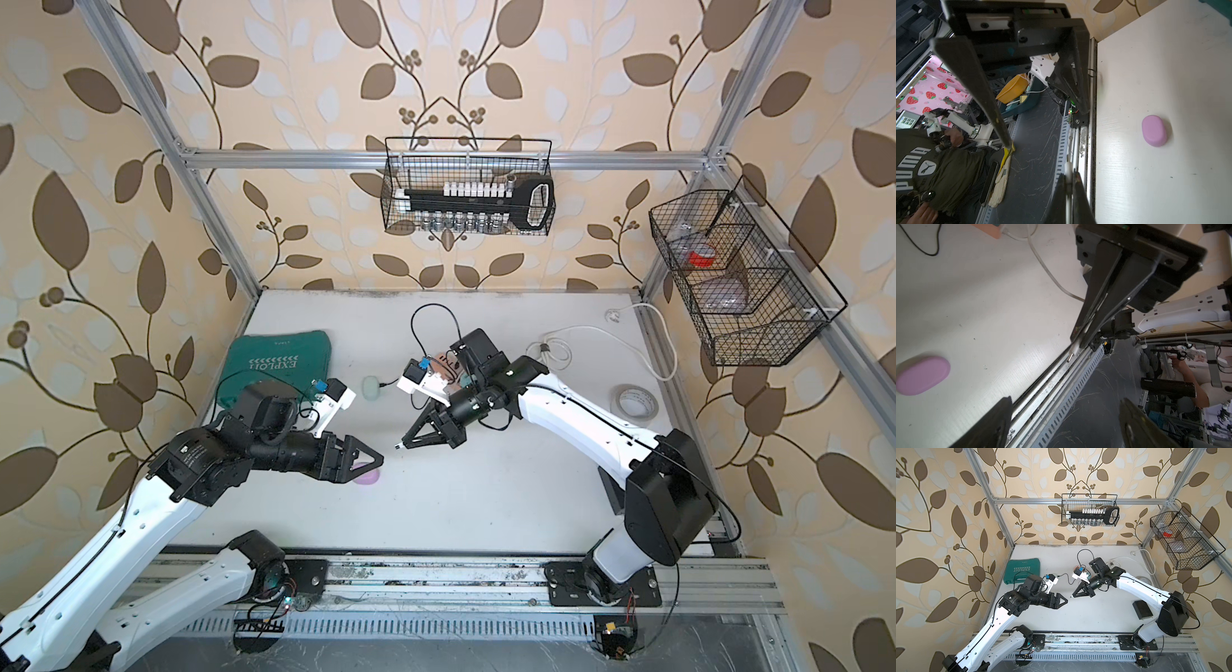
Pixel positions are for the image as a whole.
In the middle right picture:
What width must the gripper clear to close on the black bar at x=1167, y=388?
roughly 0.069 metres
